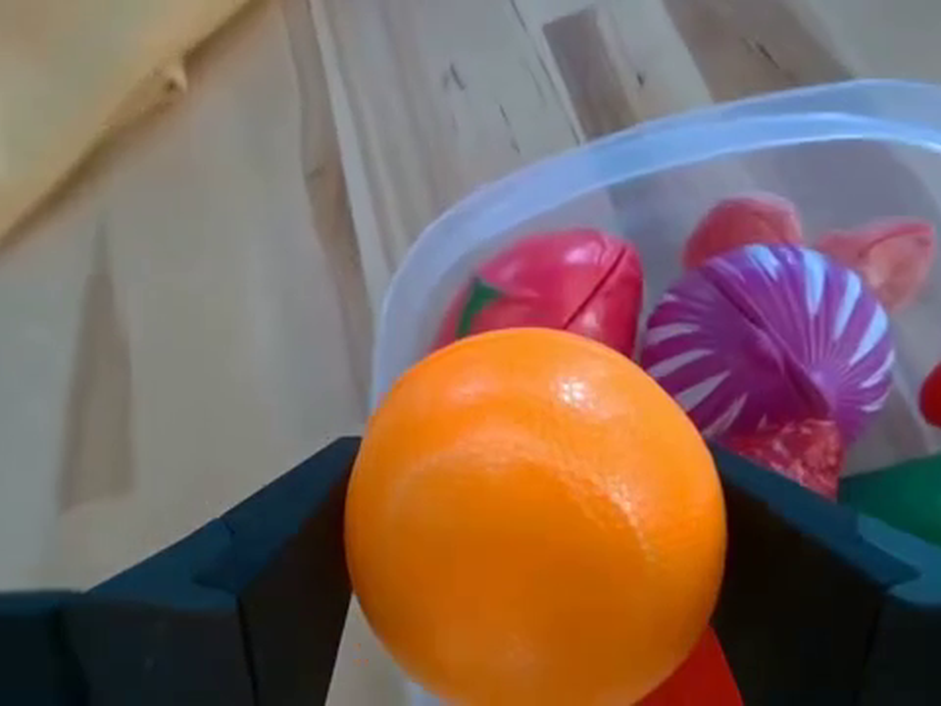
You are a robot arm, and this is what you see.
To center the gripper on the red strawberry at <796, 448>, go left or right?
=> Hmm, right.
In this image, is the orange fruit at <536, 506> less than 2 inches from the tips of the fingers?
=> yes
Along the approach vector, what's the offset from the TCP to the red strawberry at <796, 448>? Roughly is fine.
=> I'd say 0.02 metres.
